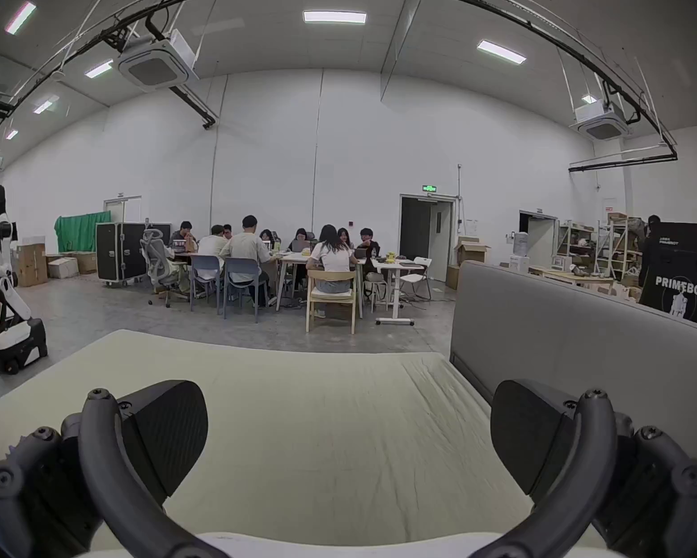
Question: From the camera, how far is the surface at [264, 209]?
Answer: 564cm

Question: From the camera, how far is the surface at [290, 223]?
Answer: 574cm

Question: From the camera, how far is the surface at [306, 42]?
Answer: 396cm

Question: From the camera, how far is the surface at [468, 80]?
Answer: 489cm

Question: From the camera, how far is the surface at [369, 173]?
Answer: 567cm

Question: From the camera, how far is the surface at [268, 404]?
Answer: 84cm

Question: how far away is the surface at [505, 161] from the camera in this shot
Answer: 582cm

